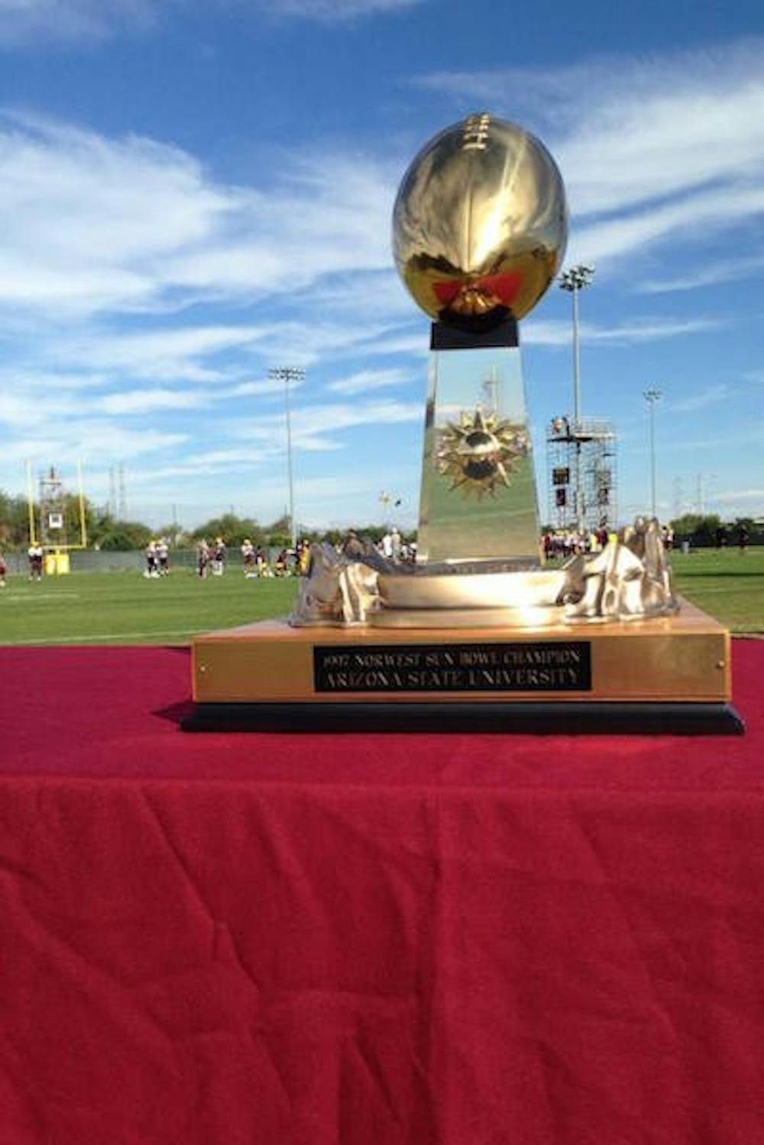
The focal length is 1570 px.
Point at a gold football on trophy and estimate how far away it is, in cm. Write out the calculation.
Position in the image: (480, 222)
Endpoints: (464, 325), (496, 119)
Apparent size = sqrt((496 - 464)^2 + (325 - 119)^2) = 208 px
Real size: about 21.1 cm
Distance from the camera = focal length * real size / apparent size = 1570 * 21.1 / 208 = 159.3 cm
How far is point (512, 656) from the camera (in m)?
1.344
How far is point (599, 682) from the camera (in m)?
1.331
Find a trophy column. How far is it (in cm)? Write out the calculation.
Position in the image: (477, 453)
Endpoints: (472, 331), (481, 560)
Apparent size = sqrt((481 - 472)^2 + (560 - 331)^2) = 229 px
Real size: about 25.0 cm
Distance from the camera = focal length * real size / apparent size = 1570 * 25.0 / 229 = 171.4 cm
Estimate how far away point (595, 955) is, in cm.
111.5
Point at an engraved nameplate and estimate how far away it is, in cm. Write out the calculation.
Position in the image: (454, 668)
Endpoints: (313, 668), (590, 666)
Apparent size = sqrt((590 - 313)^2 + (668 - 666)^2) = 277 px
Real size: about 24.1 cm
Distance from the camera = focal length * real size / apparent size = 1570 * 24.1 / 277 = 136.6 cm
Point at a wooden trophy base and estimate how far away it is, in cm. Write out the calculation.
Position in the image: (467, 679)
Endpoints: (197, 679), (729, 675)
Apparent size = sqrt((729 - 197)^2 + (679 - 675)^2) = 532 px
Real size: about 46.2 cm
Distance from the camera = focal length * real size / apparent size = 1570 * 46.2 / 532 = 136.3 cm
